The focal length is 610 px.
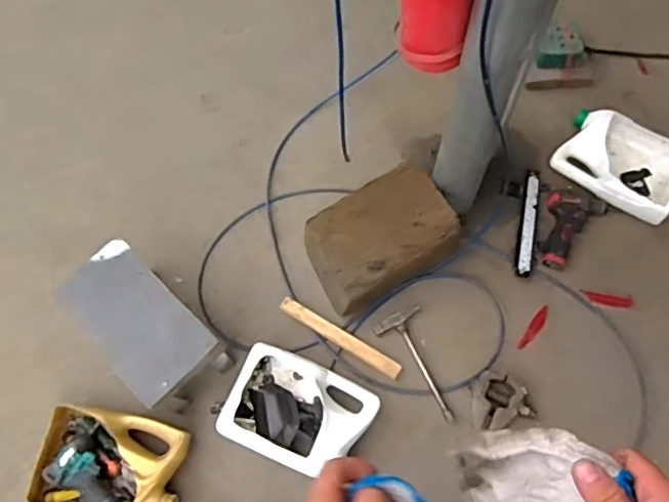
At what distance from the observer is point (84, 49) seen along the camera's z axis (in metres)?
1.651

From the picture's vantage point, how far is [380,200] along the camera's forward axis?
1.358m

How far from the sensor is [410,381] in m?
1.365

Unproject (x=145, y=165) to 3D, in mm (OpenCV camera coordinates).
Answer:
(-489, -222, 1590)

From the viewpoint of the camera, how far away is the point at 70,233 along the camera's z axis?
1526 mm

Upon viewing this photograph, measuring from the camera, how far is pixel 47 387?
1452 mm

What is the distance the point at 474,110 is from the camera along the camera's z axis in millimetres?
1152

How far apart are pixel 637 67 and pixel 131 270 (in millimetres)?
1418

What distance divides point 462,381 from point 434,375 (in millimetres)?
62

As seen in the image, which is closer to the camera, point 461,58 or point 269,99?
point 461,58

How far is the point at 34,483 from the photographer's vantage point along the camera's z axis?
123.5 cm

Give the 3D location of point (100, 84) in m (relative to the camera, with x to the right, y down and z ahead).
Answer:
(-0.621, -0.443, 1.629)

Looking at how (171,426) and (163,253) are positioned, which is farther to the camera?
(163,253)

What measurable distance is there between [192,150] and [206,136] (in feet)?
0.174

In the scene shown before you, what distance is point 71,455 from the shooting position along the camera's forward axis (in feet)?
4.064

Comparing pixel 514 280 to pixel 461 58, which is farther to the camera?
pixel 514 280

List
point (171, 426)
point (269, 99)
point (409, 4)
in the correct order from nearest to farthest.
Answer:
point (409, 4), point (171, 426), point (269, 99)

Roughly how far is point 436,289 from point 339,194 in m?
0.345

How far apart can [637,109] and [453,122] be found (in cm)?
72.3

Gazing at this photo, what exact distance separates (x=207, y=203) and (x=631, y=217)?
1.059 metres

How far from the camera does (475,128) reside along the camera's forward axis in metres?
1.200

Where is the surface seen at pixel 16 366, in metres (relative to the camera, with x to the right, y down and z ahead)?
(-0.746, 0.271, 1.439)

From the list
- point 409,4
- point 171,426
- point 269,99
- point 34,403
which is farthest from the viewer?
point 269,99
